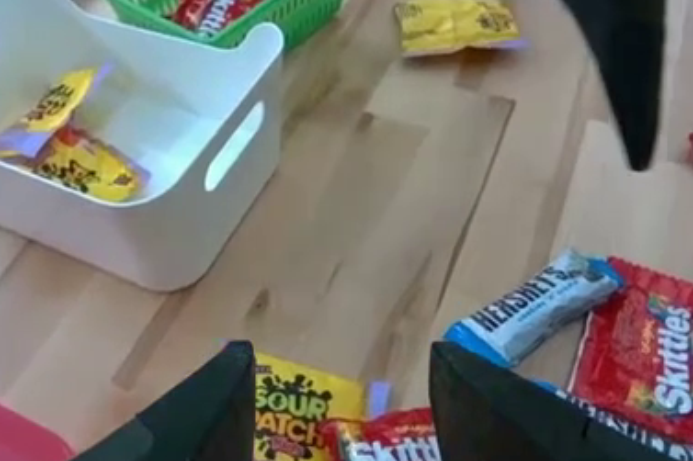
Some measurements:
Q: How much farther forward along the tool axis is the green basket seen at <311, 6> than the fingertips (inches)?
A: Roughly 13.7 inches ahead of the tips.
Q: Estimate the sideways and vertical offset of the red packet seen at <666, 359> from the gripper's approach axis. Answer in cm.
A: The gripper should go 15.8 centimetres to the right and 7.6 centimetres down.
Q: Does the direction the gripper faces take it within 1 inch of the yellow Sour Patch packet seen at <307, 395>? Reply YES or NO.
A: NO
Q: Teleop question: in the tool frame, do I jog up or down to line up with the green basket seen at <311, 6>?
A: It's up in the gripper's frame.
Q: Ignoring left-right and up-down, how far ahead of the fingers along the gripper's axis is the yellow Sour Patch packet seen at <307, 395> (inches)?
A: About 5.1 inches, forward only.
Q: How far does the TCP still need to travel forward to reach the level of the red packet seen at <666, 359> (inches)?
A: The red packet seen at <666, 359>: 5.5 inches.
